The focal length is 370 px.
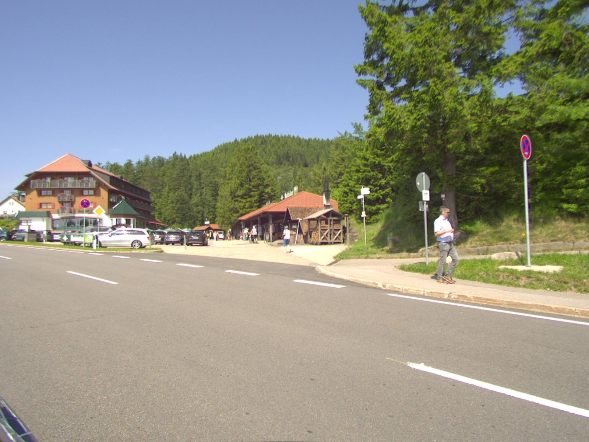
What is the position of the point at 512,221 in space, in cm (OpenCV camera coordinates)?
(857, 4, 1463)

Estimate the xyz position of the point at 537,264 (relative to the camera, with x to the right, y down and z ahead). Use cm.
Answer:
(608, 106, 933)

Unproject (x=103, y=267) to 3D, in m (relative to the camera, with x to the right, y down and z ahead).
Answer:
(-6.71, 1.61, 12.77)

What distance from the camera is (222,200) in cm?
7840

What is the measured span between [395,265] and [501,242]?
14.4ft

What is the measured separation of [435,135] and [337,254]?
29.5 ft

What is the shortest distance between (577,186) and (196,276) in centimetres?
1355

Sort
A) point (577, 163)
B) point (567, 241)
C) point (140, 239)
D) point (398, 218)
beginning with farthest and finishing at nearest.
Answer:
1. point (140, 239)
2. point (398, 218)
3. point (577, 163)
4. point (567, 241)

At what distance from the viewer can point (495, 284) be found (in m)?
8.73

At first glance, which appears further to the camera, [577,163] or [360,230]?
[360,230]

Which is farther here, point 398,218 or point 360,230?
point 360,230

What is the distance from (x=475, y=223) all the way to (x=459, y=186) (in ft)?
5.63

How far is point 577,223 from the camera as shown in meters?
13.1

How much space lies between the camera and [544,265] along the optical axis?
9196 mm

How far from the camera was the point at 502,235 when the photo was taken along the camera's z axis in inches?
564

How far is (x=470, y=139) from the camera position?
45.9 ft

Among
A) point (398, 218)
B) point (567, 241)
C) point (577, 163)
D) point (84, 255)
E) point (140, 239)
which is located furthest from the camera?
point (140, 239)

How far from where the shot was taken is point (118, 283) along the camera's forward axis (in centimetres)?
932

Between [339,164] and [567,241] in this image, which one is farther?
[339,164]

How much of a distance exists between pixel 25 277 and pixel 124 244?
602 inches

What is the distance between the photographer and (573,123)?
12555 millimetres

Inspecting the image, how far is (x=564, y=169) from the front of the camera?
1416cm

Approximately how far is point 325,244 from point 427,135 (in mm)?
18254
